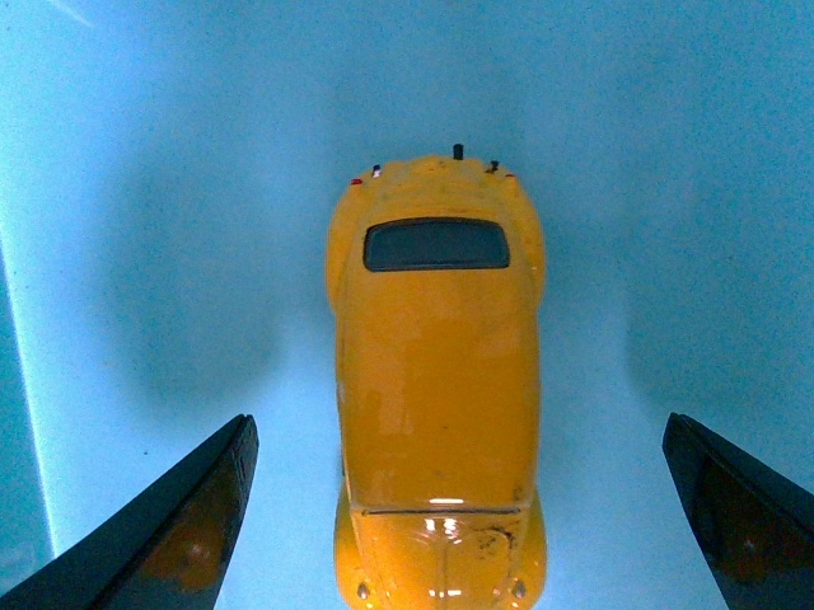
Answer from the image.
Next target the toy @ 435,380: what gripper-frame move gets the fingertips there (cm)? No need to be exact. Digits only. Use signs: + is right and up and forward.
[0, 2, -1]
